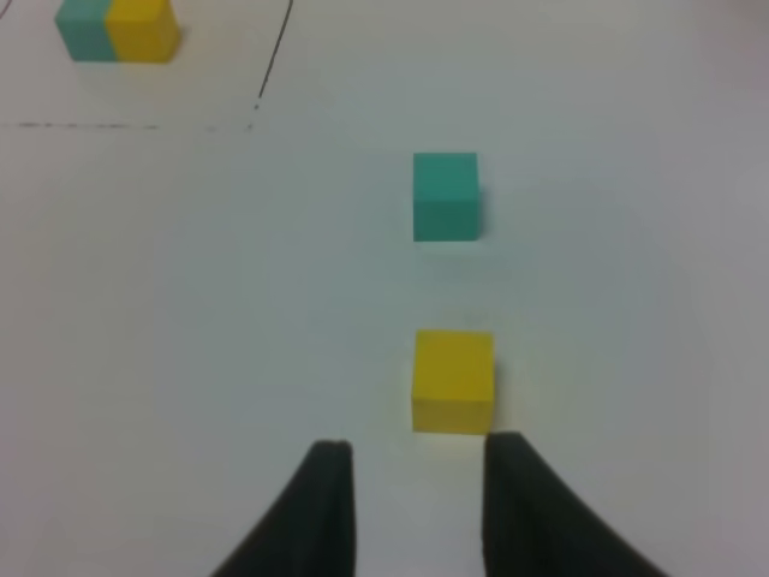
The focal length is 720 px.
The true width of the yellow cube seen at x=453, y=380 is 4 centimeters.
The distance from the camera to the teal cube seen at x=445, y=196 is 41 centimeters.
